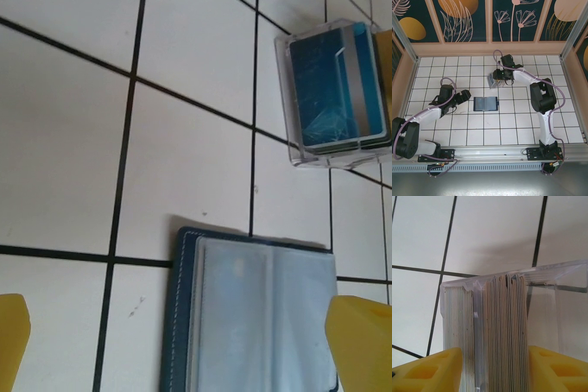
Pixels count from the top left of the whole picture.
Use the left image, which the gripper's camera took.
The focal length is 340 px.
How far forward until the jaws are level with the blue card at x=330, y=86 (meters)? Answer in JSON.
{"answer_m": 0.196}
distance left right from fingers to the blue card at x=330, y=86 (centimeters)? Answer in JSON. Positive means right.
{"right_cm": 11.7}
